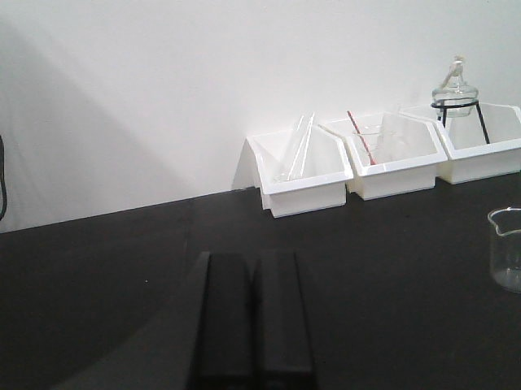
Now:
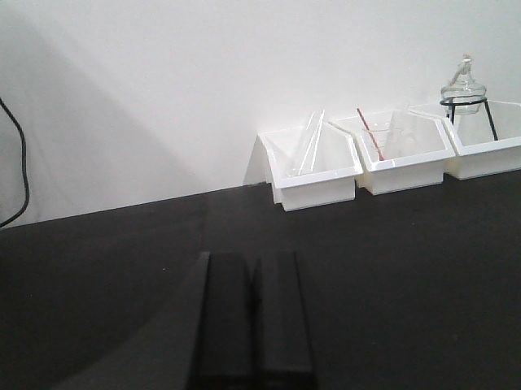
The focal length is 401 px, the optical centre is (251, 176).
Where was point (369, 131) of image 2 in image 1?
[360, 134]
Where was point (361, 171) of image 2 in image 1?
[351, 175]
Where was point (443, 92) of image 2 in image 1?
[434, 94]
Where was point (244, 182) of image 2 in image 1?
[232, 187]
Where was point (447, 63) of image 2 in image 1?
[438, 65]
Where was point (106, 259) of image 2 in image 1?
[86, 270]
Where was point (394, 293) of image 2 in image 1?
[387, 306]
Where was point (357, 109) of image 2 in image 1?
[348, 112]
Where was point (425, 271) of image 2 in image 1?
[419, 282]
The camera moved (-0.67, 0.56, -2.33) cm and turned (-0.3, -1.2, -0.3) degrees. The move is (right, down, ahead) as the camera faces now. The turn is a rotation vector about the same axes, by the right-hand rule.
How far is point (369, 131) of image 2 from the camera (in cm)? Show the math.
Same point in image 1: (360, 134)
Lens distortion: small
With the camera's turn undone = (360, 134) rotated by (0.3, 1.2, 0.3) degrees = (369, 132)
Disparity in y = 132 - 131 = 1 px, too small to triangulate
Depth ≈ 86.2 cm
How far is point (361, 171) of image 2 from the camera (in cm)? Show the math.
Same point in image 1: (351, 175)
Lens distortion: small
With the camera's turn undone = (351, 175) rotated by (0.3, 1.2, 0.3) degrees = (360, 173)
Disparity in y = 173 - 171 = 2 px, too small to triangulate
Depth ≈ 67.2 cm
